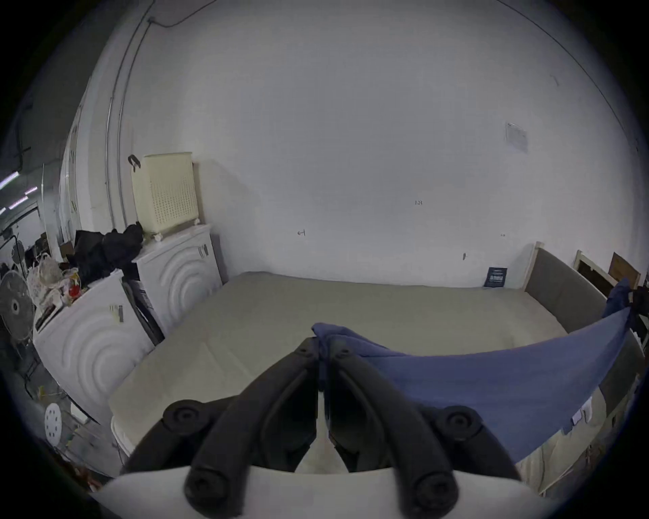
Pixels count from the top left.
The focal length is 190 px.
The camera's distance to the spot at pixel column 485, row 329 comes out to 62.4 cm.
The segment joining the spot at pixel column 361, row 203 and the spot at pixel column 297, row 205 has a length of 34.9 cm.
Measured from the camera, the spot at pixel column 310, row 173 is 94.6 cm away.
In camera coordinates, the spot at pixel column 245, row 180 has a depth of 102.4 cm.
